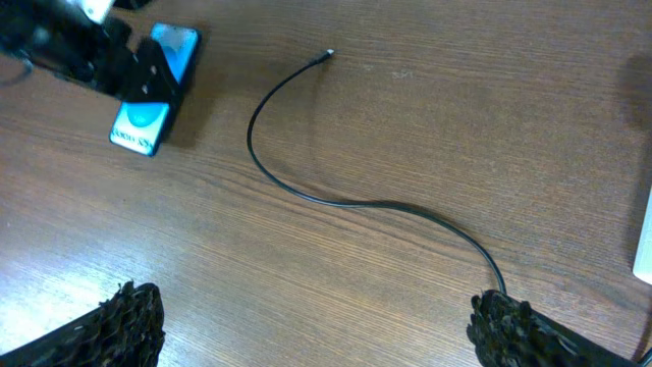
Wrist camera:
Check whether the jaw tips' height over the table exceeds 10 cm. yes
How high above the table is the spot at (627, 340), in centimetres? 0.0 cm
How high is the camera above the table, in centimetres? 33.0 cm
